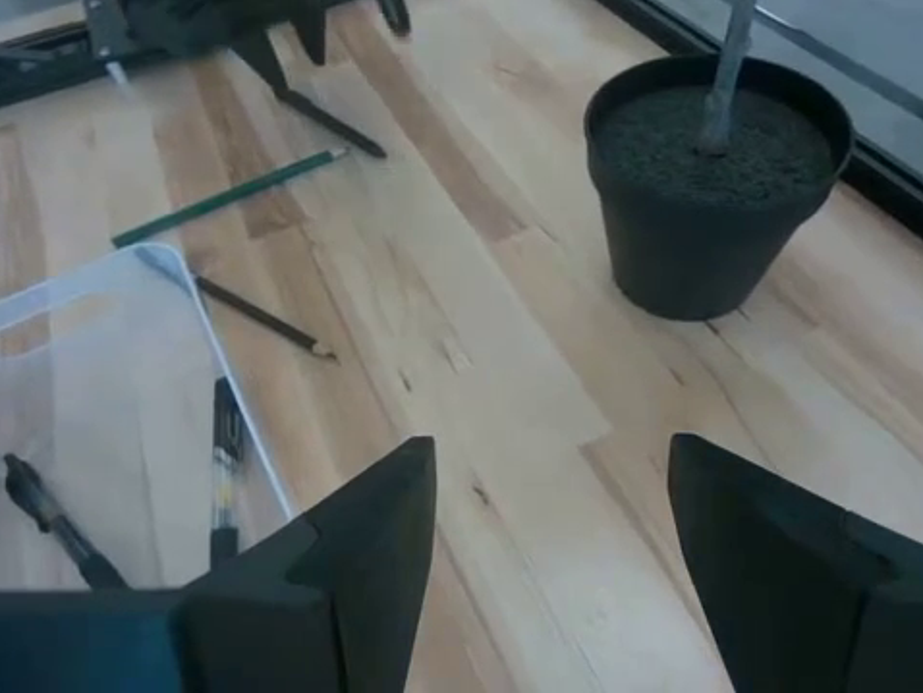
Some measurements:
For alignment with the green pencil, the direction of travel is left.
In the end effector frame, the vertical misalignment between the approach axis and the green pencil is 0.028 m up.
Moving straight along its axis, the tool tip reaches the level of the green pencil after 0.388 m.
